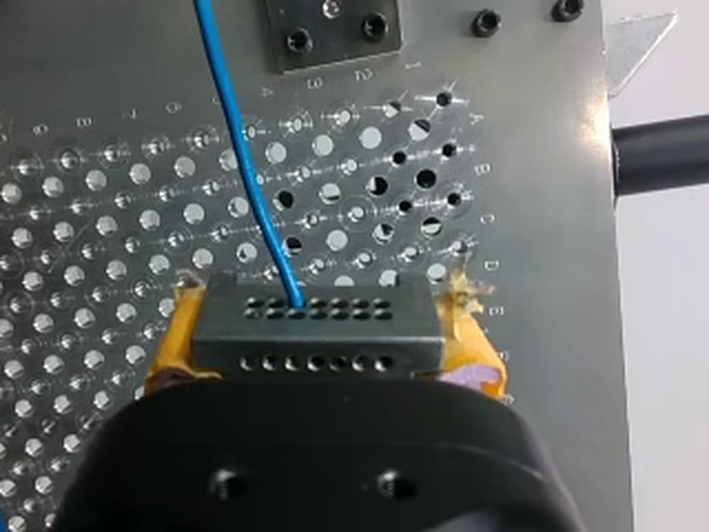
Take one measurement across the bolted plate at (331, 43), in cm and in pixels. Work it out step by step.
Real size ~ 5.3 cm
Opposite edges: (266, 36), (399, 36)
Size in pixels = 399 - 266 = 133 px
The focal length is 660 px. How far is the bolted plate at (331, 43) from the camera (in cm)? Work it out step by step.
Depth = focal length * real size / size in pixels = 660 * 5.3 / 133 = 26.3 cm
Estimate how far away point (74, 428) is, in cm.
31.9
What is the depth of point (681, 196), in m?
0.296
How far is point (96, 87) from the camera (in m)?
0.282
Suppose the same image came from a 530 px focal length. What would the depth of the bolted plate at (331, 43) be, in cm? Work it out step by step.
Depth = focal length * real size / size in pixels = 530 * 5.3 / 133 = 21.1 cm
